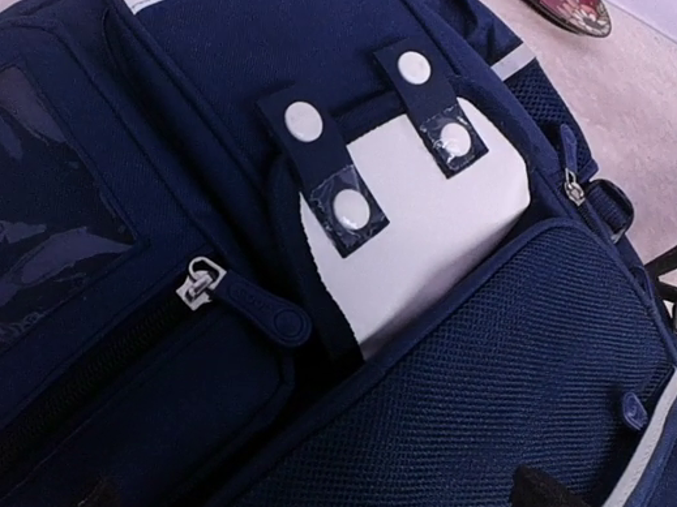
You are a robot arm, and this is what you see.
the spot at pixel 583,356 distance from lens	6.4 inches
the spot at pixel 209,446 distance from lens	4.6 inches
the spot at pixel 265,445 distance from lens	4.8 inches
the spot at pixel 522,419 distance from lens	5.7 inches
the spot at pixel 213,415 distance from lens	4.7 inches
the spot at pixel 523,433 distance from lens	5.6 inches
